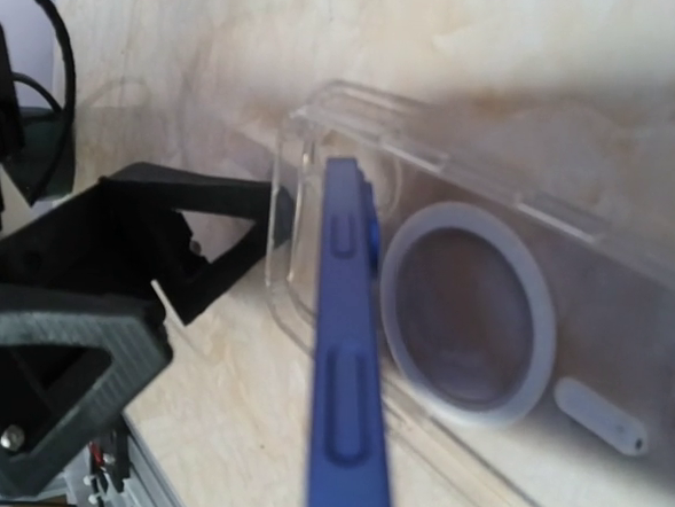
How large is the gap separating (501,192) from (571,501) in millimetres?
72

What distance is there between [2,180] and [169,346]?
12.3 cm

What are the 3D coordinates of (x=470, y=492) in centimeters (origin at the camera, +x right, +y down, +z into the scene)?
(3.5, 6.2, 14.4)

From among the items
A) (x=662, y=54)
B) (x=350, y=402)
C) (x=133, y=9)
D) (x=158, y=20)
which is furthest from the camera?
(x=133, y=9)

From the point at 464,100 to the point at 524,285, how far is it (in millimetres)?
46

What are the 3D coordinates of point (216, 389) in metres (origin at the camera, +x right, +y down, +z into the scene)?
(-0.058, 0.064, 0.271)

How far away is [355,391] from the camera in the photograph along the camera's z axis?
0.062 meters

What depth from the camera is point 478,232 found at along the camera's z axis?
0.441 ft

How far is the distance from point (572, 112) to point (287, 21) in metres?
0.115

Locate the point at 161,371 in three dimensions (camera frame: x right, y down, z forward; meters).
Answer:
(-0.041, 0.028, 0.133)

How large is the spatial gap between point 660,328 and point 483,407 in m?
0.051

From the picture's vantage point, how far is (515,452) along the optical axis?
0.432 feet

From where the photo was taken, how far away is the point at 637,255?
10.4 centimetres

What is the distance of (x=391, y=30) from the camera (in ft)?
0.499

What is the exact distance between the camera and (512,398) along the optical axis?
130 millimetres

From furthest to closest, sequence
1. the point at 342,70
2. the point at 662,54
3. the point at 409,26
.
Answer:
the point at 342,70, the point at 409,26, the point at 662,54

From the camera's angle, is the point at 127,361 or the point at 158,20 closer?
the point at 127,361

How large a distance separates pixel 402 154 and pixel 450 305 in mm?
42

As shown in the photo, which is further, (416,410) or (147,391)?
(147,391)

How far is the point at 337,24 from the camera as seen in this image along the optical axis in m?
0.171

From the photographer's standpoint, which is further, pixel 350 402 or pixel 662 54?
pixel 662 54

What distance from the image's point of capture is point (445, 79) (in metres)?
0.139

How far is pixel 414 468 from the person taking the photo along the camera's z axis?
0.161 metres
